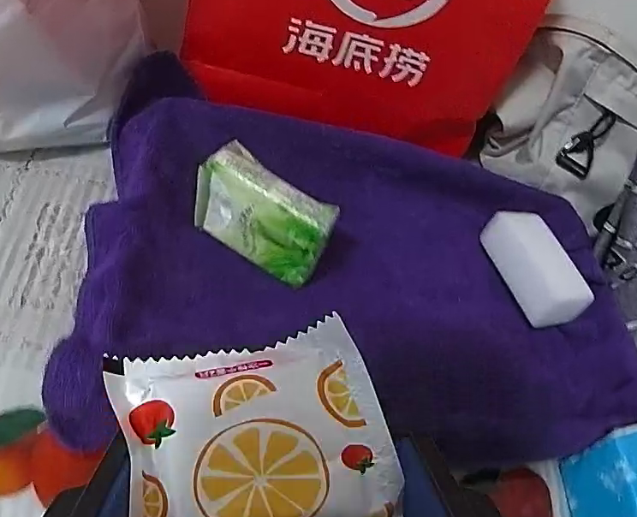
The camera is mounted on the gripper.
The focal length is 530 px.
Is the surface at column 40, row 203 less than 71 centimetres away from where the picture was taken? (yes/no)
yes
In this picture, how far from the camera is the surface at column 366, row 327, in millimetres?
303 millimetres
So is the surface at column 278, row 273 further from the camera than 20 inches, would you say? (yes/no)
no
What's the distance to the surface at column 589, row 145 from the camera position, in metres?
0.389 metres
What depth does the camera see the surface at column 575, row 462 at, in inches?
10.8 inches
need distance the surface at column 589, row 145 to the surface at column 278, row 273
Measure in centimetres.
28.3 centimetres
